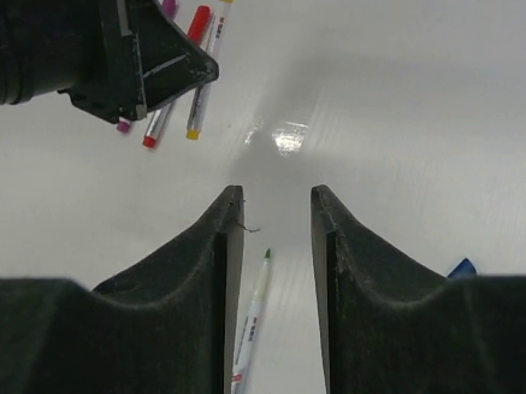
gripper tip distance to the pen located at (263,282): 0.194 meters.
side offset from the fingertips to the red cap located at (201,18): 0.071 meters left.
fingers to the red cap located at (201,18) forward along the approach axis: 0.283 meters.
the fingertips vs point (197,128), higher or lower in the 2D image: Lower.
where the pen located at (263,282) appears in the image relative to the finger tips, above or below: Below.
